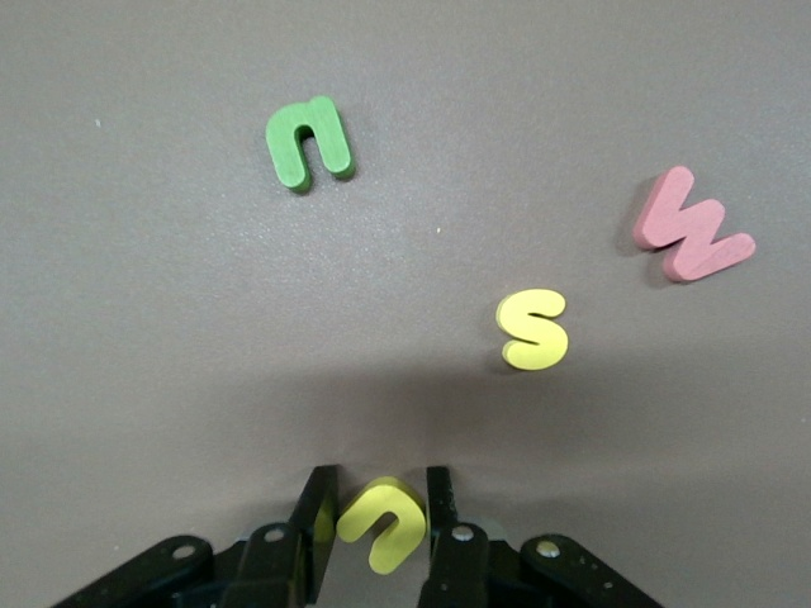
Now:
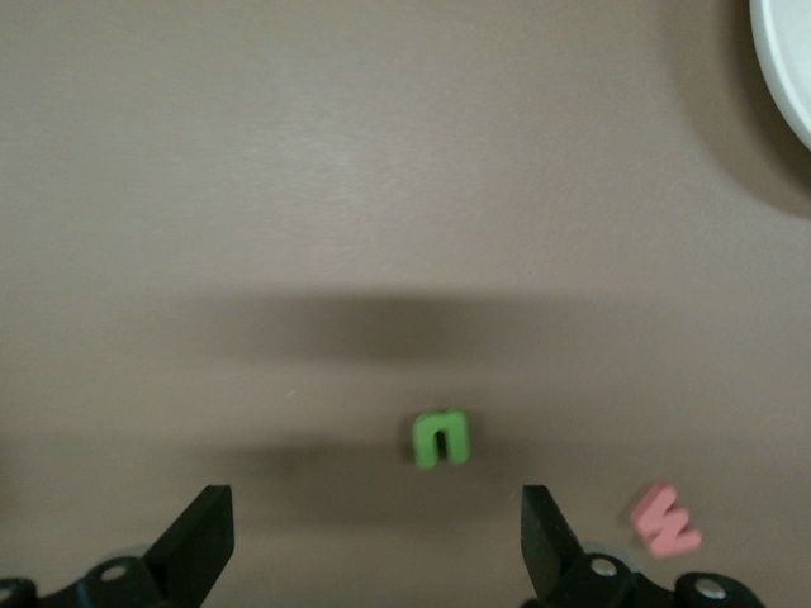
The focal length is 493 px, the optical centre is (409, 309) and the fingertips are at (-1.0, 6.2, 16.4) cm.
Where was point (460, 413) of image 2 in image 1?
[329, 98]
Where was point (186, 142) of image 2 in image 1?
out of view
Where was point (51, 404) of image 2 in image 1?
out of view
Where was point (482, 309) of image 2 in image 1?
out of view
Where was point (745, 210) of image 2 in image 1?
out of view
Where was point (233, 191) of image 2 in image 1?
out of view
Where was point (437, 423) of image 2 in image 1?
[298, 116]
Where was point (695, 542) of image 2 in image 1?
[746, 246]
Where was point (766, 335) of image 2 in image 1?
out of view
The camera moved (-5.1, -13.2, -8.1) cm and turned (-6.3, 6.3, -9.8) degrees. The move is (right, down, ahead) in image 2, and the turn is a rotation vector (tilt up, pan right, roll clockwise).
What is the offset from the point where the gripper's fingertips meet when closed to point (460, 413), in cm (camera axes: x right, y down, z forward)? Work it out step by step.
In image 1: (329, 98)
Lens distortion: small
With the camera's turn undone = (329, 98) rotated by (6.3, -6.3, 9.8) degrees = (311, 9)
Shift in y = 9 - 413 = -404 px
Pixels from centre = 9 - 309 = -300 px
Depth = (focal length * move down - pixels from centre * move ahead) / shift = (493 * (-13.2) - (-300) * (-8.1)) / (-404) = (-6507.6 - 2430) / (-404) = -8937.6 / (-404) = 22.1 cm
Right of the camera = (x - centre x) * depth / focal length = (460 - 409) * 22.1 / 493 = 2.3 cm
Down from the camera = (y - centre y) * depth / focal length = (413 - 309) * 22.1 / 493 = 4.7 cm
From the fingertips = (right, down, depth) - fingertips = (2.3, 4.7, 22.1) - (-1.0, 6.2, 16.4) = (3.3, -1.5, 5.7) cm
Would the fingertips close on that exact spot? no
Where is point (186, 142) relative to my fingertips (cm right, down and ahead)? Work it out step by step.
In image 1: out of view, so can't triangulate
Depth ≈ 20.0 cm
Right of the camera = (x - centre x) * depth / focal length = (186 - 409) * 20.0 / 493 = -9.0 cm
Down from the camera = (y - centre y) * depth / focal length = (142 - 309) * 20.0 / 493 = -6.8 cm
From the fingertips = (right, down, depth) - fingertips = (-9.0, -6.8, 20.0) - (-1.0, 6.2, 16.4) = (-8.0, -13.0, 3.6) cm
Would the fingertips close on that exact spot? no
